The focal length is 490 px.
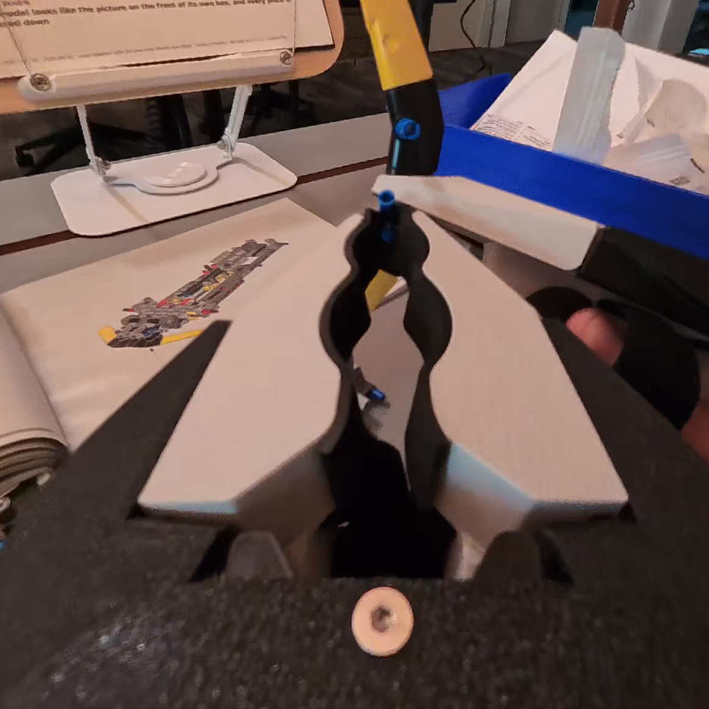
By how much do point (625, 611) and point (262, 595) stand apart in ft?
0.12

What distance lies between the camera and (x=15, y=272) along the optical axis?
0.41 metres

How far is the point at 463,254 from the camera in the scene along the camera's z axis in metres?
0.11

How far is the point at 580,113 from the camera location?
0.29 m

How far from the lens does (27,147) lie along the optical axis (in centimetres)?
217.8

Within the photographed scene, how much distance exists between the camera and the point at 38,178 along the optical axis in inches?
21.51

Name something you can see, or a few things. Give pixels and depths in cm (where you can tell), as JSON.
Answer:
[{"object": "open instruction booklet", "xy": [184, 294], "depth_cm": 37.7}, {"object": "stand", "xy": [173, 178], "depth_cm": 51.8}, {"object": "blue bin", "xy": [599, 198], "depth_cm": 31.9}, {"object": "blue pin", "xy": [385, 201]}]

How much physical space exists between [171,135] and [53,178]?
1.38 metres

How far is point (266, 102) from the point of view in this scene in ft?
8.07

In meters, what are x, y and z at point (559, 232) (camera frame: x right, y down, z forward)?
(0.055, -0.033, 0.123)

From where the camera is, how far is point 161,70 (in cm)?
37.0

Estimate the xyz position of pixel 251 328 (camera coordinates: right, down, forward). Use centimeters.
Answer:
(-1.9, -0.6, 9.6)

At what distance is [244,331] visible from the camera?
9.5 cm

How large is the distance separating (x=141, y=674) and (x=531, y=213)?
12.0cm
